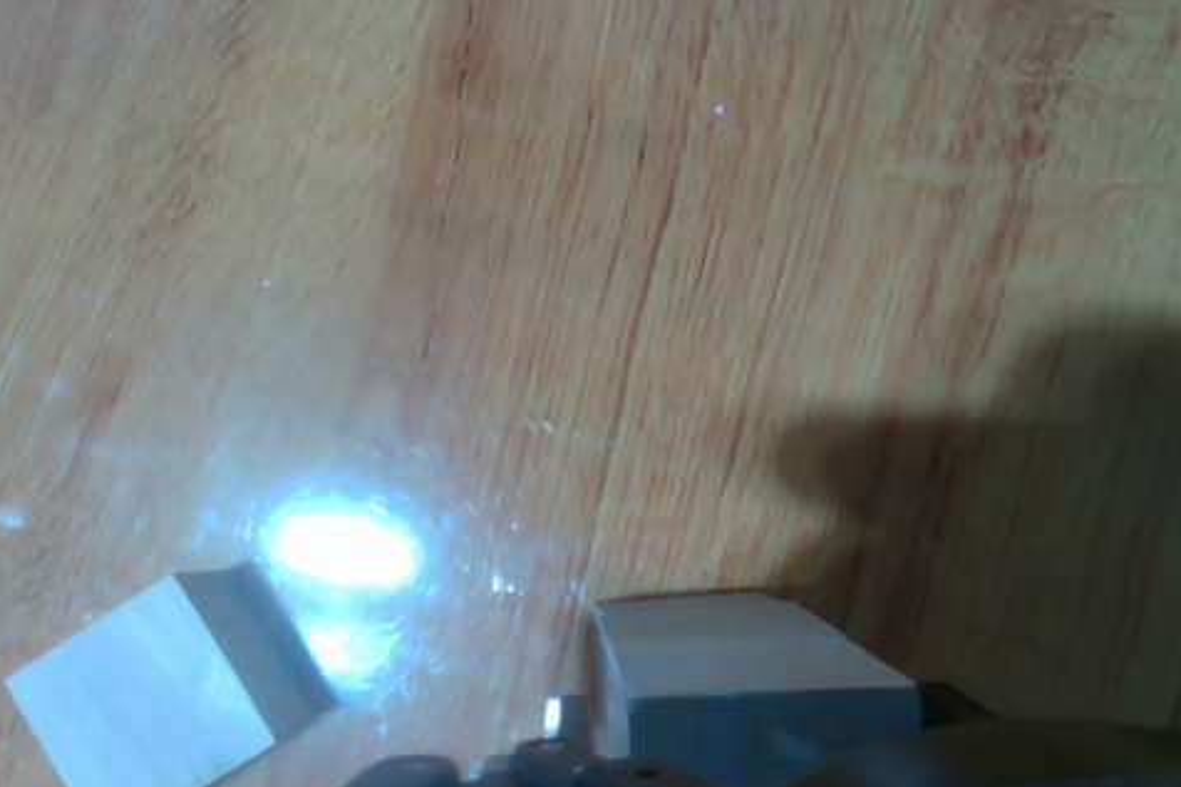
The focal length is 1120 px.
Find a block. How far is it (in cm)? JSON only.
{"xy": [182, 683], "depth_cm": 28.1}
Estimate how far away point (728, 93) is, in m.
0.34
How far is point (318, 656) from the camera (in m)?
0.33
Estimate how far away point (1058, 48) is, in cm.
34.7
